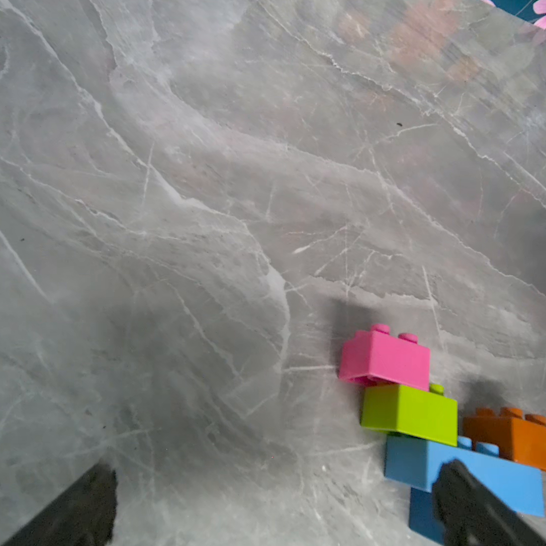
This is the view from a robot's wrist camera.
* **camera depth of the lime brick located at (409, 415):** 5.9 inches
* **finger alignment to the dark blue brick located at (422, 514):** 2.6 inches right; 2.9 inches down
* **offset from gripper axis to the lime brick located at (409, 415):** 2.2 inches right; 1.1 inches down
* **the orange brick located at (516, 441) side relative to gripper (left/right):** Right
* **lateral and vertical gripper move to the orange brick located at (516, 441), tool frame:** 4.3 inches right; 1.8 inches down
